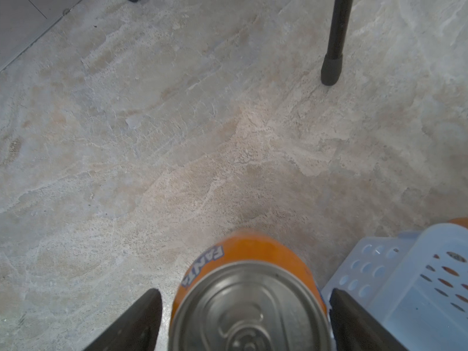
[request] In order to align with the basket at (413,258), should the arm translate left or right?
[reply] right
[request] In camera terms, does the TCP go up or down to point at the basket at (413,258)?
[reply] up
